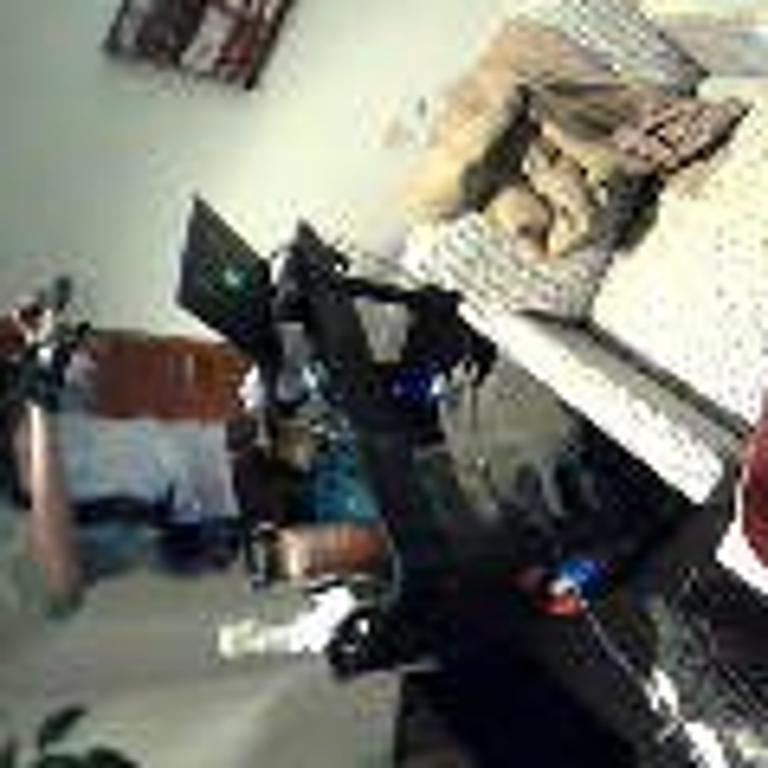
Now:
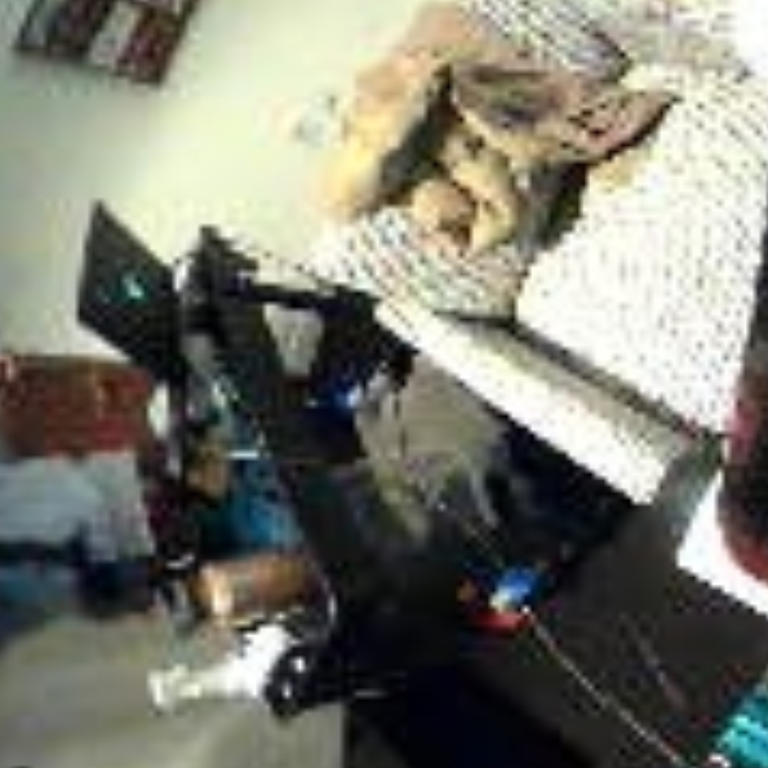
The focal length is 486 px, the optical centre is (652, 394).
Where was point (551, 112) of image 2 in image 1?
[628, 125]
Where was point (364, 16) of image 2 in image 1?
[452, 25]
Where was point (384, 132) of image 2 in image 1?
[468, 142]
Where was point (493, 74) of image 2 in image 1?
[572, 87]
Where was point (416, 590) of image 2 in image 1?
[477, 569]
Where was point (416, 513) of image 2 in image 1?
[487, 498]
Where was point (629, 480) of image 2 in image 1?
[689, 480]
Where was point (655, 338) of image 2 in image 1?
[721, 344]
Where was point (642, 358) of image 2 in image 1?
[708, 362]
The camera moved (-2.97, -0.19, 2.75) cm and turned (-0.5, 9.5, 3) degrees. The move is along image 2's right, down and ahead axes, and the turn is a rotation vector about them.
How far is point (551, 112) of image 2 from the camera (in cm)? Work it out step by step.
In image 1: (628, 125)
Lens distortion: too large to triangulate
Estimated depth ≈ 76.1 cm
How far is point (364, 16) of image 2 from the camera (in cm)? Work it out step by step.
In image 1: (452, 25)
Lens distortion: too large to triangulate
Estimated depth ≈ 148.7 cm
